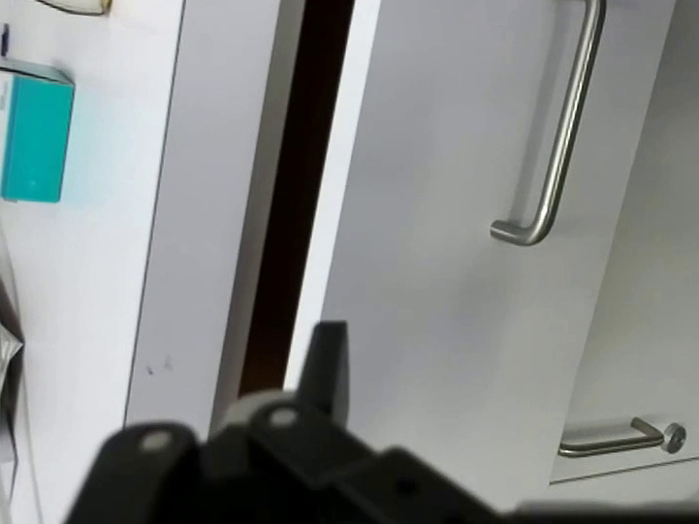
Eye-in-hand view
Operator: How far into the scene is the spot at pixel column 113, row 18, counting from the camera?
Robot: 37.1 cm
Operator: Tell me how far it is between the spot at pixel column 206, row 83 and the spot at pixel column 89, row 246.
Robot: 13.8 cm
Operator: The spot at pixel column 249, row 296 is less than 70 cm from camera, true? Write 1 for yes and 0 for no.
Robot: 1
